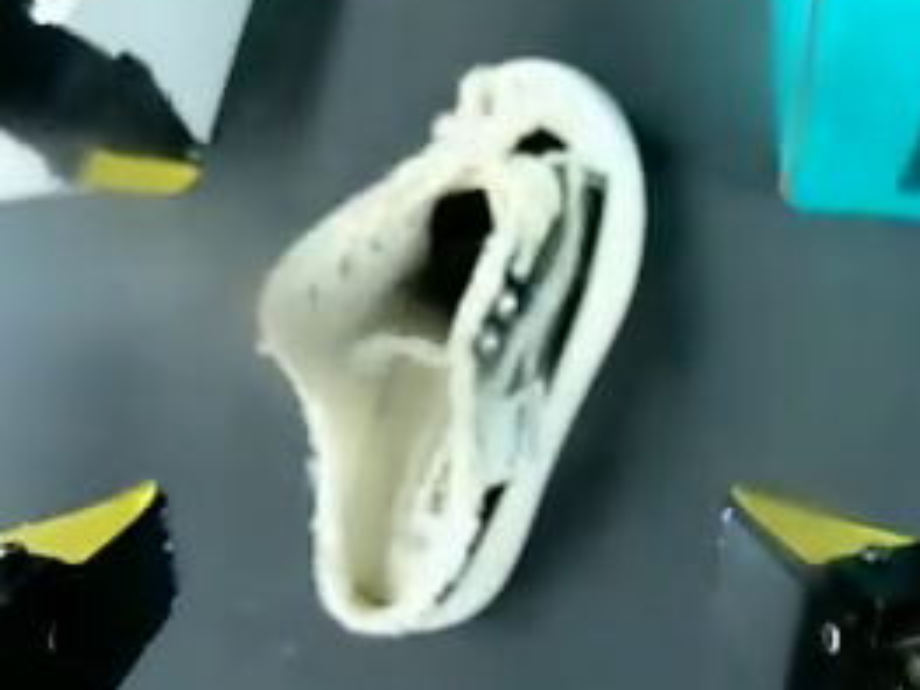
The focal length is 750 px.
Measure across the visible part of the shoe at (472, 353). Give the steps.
True span ~ 13.5 cm
Edges: (276, 269), (581, 400)
Span in the image = sqrt((581 - 276)**2 + (400 - 269)**2) = 332 px
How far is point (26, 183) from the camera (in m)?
0.49
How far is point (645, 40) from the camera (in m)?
0.39
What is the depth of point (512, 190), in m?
0.28
